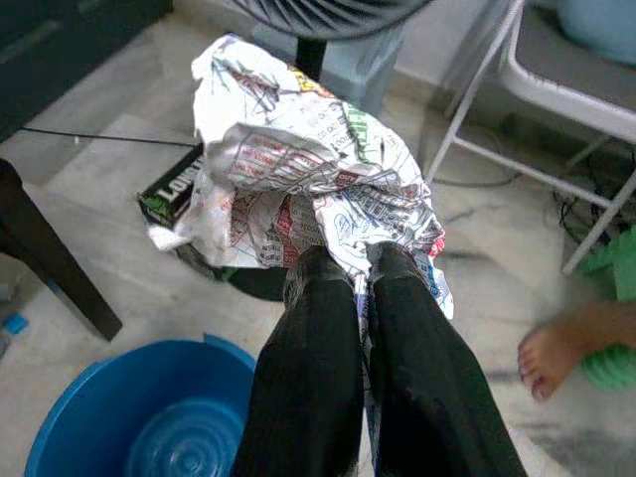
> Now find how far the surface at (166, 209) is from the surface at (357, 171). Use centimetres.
69.8 cm
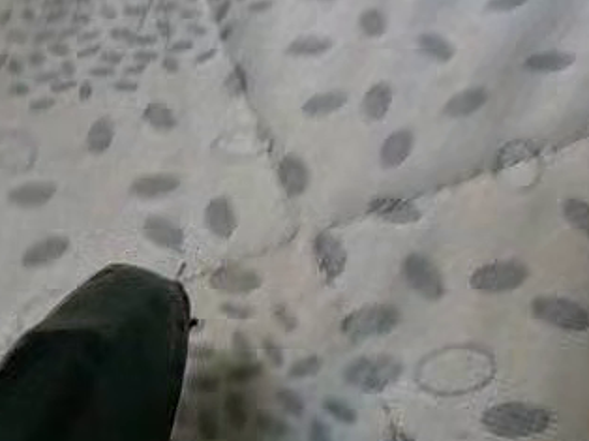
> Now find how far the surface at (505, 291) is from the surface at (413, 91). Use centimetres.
3.8 cm
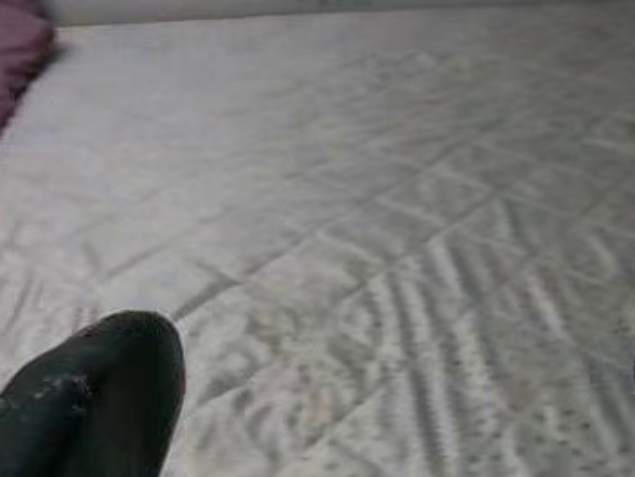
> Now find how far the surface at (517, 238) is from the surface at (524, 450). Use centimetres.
26.8 cm
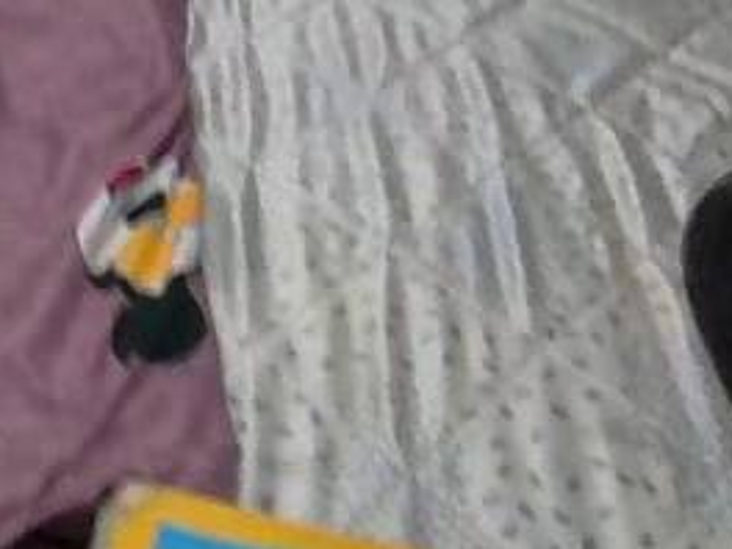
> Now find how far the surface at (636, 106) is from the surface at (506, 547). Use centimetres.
32.1 cm
